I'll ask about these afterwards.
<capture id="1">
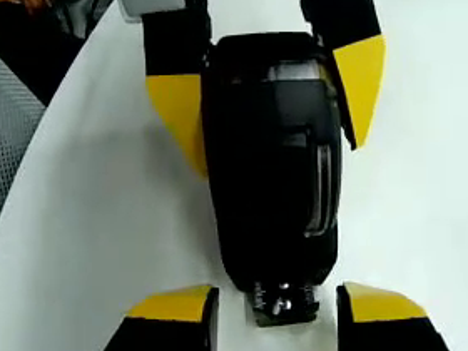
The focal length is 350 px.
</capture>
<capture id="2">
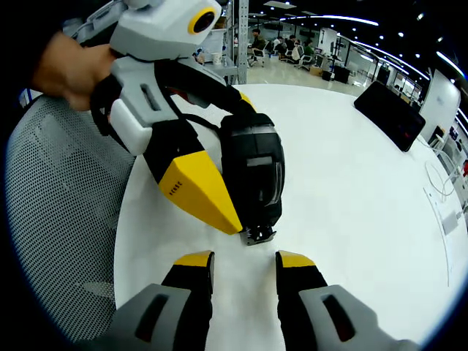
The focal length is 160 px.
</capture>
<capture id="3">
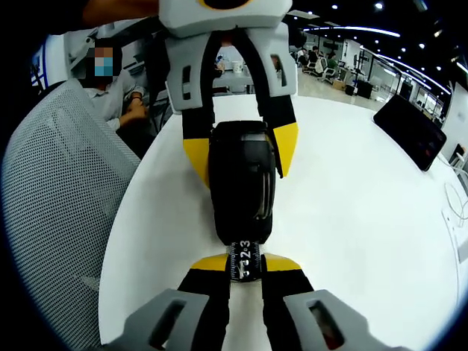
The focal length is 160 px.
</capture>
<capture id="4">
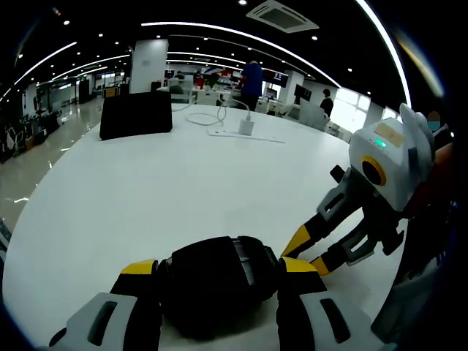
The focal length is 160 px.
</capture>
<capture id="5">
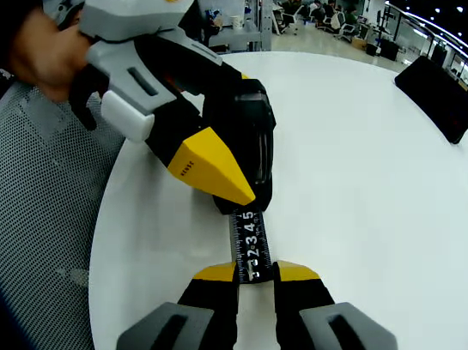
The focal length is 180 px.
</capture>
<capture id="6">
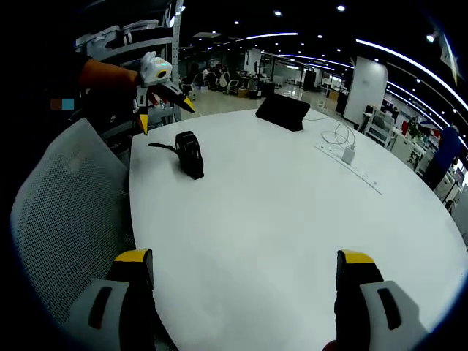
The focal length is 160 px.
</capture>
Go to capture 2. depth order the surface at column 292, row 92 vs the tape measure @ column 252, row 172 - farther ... The surface at column 292, row 92
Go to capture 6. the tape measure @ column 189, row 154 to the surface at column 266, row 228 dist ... 21.5 centimeters
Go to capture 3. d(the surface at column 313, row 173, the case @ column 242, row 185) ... 13.3 centimeters
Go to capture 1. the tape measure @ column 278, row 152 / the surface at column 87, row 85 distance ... 20.9 centimeters
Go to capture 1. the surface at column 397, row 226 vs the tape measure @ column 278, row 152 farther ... The surface at column 397, row 226
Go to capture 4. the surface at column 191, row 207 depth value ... 21.0 centimeters
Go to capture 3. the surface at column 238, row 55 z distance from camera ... 86.0 centimeters
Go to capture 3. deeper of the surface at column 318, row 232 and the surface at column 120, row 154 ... The surface at column 120, row 154
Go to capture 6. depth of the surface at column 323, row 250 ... 22.0 centimeters
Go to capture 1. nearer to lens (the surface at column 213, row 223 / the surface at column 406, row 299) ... The surface at column 406, row 299
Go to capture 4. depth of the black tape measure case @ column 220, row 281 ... 7.0 centimeters
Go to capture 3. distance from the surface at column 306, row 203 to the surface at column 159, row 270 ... 16.4 centimeters
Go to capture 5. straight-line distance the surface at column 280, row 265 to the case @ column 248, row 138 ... 7.7 centimeters
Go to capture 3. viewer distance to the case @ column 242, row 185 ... 9.7 centimeters
